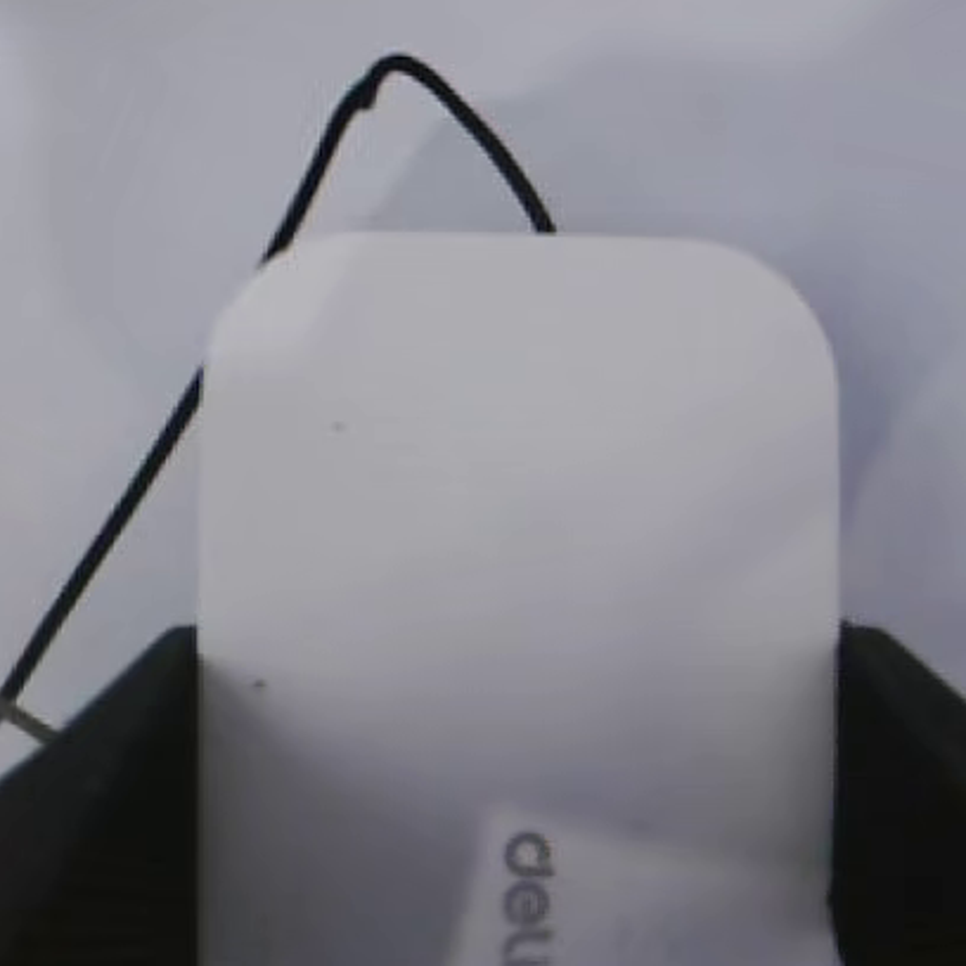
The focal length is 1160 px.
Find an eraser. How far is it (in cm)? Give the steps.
Position in the image: (514, 524)
Edge pixels: (197, 647), (834, 655)
Apparent span = sqrt((834 - 197)^2 + (655 - 647)^2) = 637 px
Actual span: about 5.9 cm
Depth = focal length * actual span / apparent span = 1160 * 5.9 / 637 = 10.7 cm
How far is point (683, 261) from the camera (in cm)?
11.3
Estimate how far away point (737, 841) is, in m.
0.11
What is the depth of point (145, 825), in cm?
8.9
